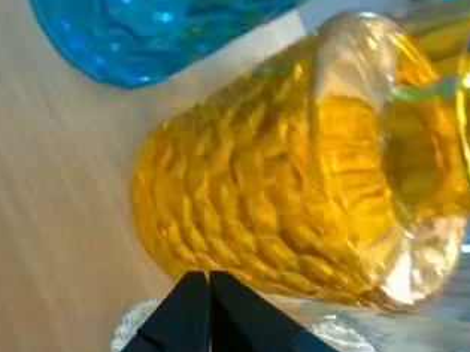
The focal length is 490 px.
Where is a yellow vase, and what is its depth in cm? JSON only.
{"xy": [314, 179], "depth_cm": 10.5}
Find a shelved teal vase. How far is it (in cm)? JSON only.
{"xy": [142, 2], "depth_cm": 13.2}
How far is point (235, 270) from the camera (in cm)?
13.3
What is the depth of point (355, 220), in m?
0.10
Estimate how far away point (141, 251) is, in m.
0.16
